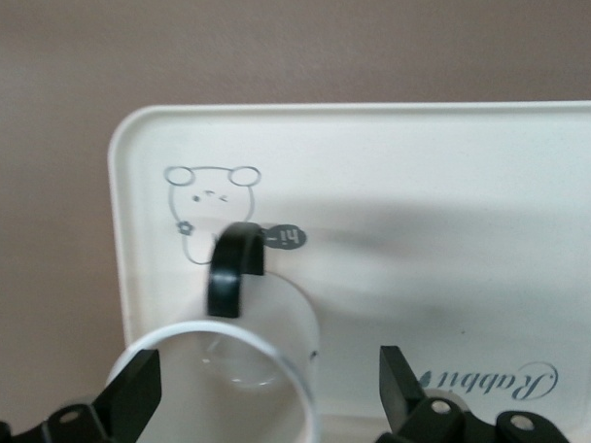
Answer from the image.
**Is the tray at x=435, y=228 within a radius of 5 cm around the gripper fingertips? Reply YES or NO.**
NO.

**Check the distance from my fingertips to the cup. Round it.**
About 10 cm.

